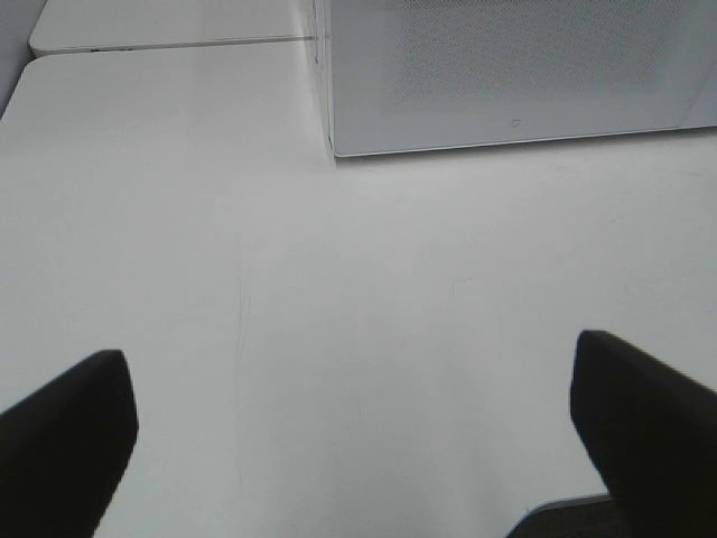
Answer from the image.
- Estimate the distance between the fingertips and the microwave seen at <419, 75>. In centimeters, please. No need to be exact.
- Roughly 41 cm.
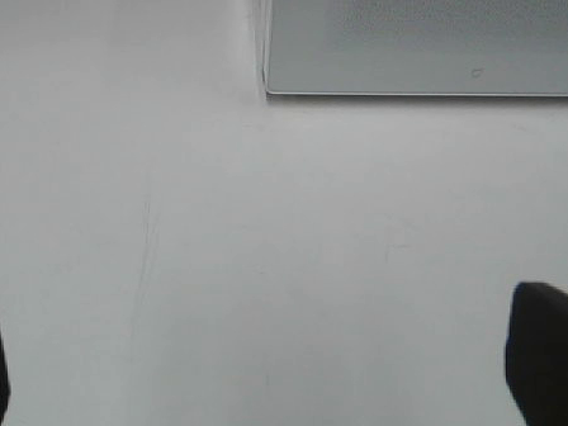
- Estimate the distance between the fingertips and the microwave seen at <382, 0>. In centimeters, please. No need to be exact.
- Roughly 40 cm.
